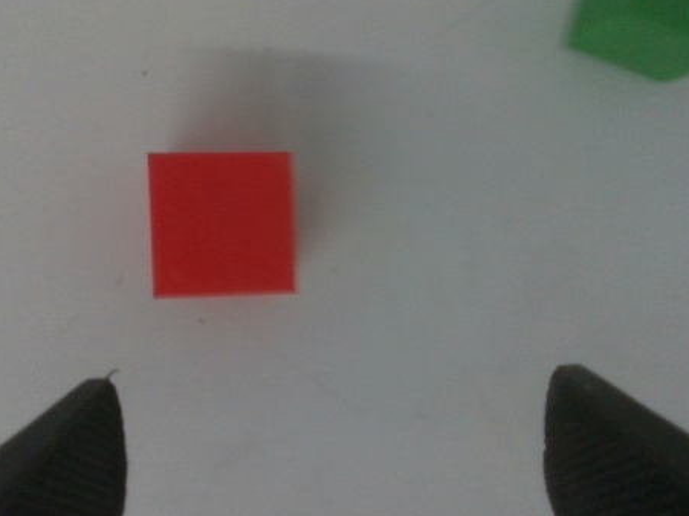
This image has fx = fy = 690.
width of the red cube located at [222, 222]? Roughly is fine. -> 5 cm
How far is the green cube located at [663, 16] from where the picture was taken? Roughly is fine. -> 26 cm
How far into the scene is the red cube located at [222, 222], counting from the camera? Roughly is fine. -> 24 cm
